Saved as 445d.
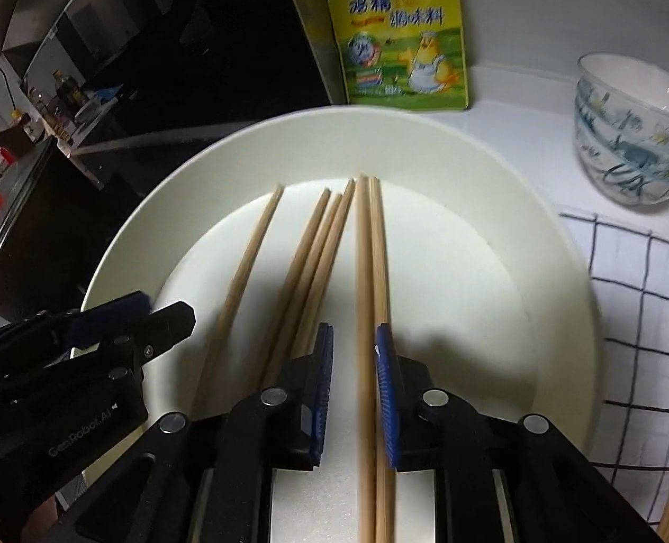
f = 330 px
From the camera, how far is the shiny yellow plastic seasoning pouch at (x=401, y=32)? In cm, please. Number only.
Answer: 24.0
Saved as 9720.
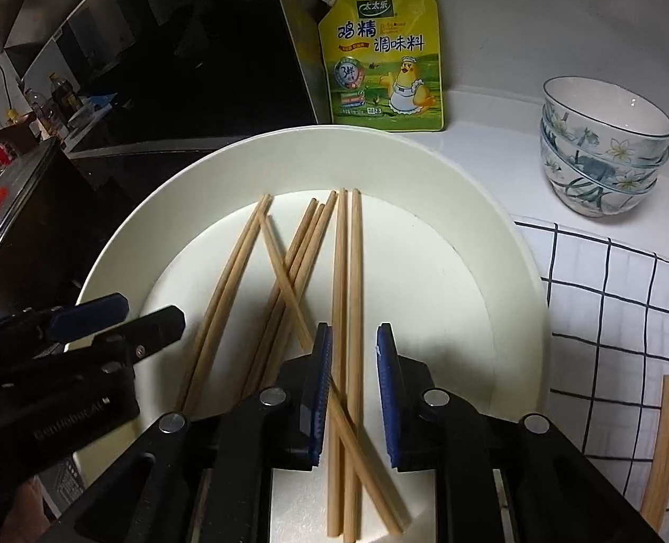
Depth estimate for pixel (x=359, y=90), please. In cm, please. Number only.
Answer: 30.9
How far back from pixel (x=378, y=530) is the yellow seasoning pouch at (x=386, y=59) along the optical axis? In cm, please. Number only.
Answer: 15.1
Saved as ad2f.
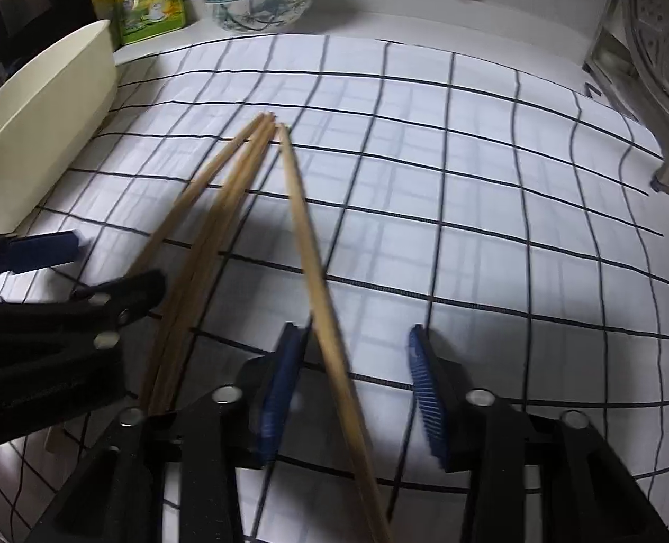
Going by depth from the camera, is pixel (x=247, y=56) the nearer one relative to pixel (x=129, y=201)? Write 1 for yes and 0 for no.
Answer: 0
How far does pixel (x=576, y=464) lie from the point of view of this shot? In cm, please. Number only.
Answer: 4.7
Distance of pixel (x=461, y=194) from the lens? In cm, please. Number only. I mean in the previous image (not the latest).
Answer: 17.6
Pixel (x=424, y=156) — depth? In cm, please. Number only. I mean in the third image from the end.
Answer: 18.4
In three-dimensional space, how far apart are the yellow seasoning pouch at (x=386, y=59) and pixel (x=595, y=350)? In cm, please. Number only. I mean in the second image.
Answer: 32.3
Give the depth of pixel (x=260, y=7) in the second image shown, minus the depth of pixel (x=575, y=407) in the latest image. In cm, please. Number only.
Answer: 11.2
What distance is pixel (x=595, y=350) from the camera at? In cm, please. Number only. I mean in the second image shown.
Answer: 16.7
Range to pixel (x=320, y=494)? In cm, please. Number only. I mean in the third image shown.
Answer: 10.2
